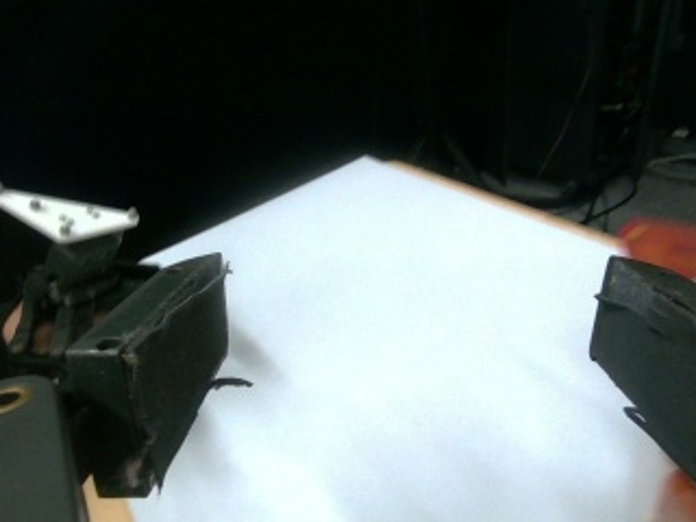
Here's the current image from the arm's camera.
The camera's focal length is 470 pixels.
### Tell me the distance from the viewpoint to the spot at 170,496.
13.8 inches.

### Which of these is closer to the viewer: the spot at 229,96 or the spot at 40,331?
The spot at 40,331.

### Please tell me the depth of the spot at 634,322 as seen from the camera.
3.3 inches.

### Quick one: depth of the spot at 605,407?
13.5 inches.

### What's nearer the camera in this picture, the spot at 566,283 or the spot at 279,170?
The spot at 566,283.

